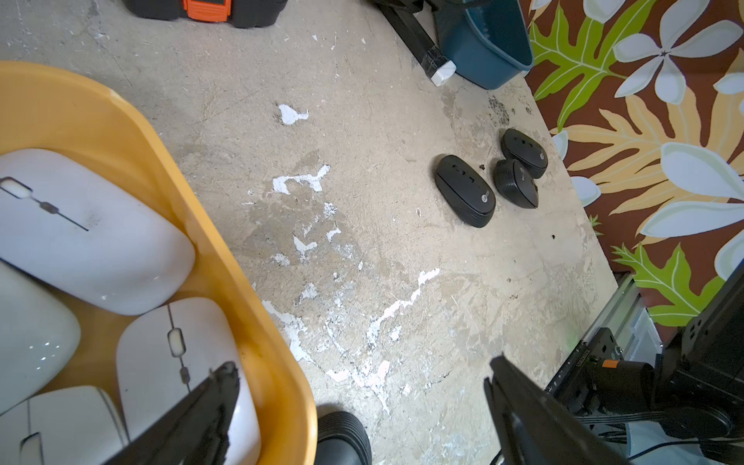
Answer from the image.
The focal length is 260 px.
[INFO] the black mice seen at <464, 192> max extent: 9.2 centimeters
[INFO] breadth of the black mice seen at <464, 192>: 5.4 centimeters
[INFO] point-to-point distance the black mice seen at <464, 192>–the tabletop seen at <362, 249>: 15.0 centimeters
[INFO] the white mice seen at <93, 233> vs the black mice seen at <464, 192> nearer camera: The white mice
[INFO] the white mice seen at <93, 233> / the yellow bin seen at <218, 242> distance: 7.2 centimeters
